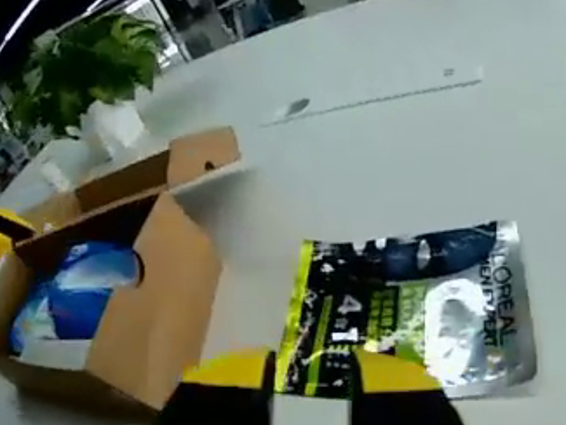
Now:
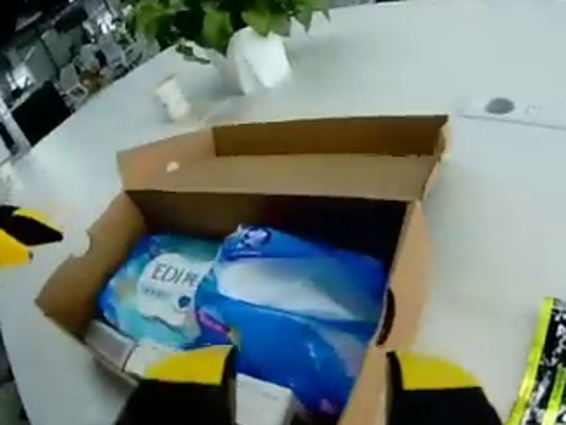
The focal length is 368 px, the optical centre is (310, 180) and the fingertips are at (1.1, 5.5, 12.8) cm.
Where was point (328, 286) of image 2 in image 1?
[119, 266]
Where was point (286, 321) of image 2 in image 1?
[92, 295]
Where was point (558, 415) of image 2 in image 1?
[326, 337]
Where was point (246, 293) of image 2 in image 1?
[72, 286]
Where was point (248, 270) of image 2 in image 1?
[74, 271]
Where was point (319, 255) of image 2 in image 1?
[116, 249]
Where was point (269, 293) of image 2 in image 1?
[85, 282]
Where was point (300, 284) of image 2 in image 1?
[103, 270]
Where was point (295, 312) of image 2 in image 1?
[98, 289]
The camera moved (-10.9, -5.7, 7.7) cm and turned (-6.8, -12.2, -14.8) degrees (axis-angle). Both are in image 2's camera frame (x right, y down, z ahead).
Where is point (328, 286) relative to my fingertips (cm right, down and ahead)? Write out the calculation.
Match in image 1: (119, 266)
Lens distortion: too large to triangulate
Estimated depth ≈ 20.2 cm
Right of the camera ≈ 1.0 cm
Down from the camera ≈ 6.0 cm
Offset = (right, down, depth) - fingertips = (1.0, 6.0, 20.2) - (1.1, 5.5, 12.8) = (-0.1, 0.5, 7.4) cm
Is that point where the fingertips would close? no
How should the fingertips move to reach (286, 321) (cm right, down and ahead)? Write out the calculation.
Match in image 1: (92, 295)
Lens distortion: noticeable, but triangulation still works here
Without the rotation = (92, 295) rotated by (6.8, 12.2, 14.8) degrees = (176, 198)
Disparity in y = 198 - 321 = -123 px
Pixels from centre = 198 - 180 = 18 px
Depth = (focal length · move down - pixels from centre · move ahead) / disparity = (368 · (-5.7) - 18 · 7.7) / (-123) = (-2097.6 - 138.6) / (-123) = -2236.2 / (-123) = 18.2 cm
Right of the camera ≈ -1.3 cm
Down from the camera ≈ 7.4 cm
Offset = (right, down, depth) - fingertips = (-1.3, 7.4, 18.2) - (1.1, 5.5, 12.8) = (-2.4, 1.9, 5.4) cm
Is that point where the fingertips would close? no
